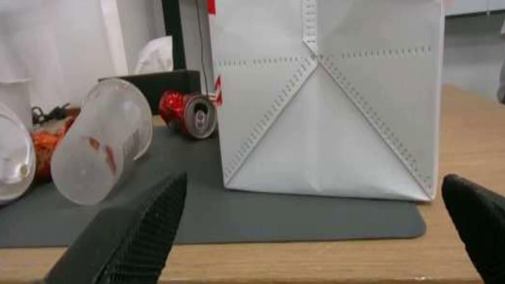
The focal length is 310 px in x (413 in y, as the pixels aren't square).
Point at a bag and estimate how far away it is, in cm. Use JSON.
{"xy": [327, 23], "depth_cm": 25.4}
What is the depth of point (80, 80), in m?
0.84
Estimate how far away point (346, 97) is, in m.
0.26
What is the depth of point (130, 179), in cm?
36.5
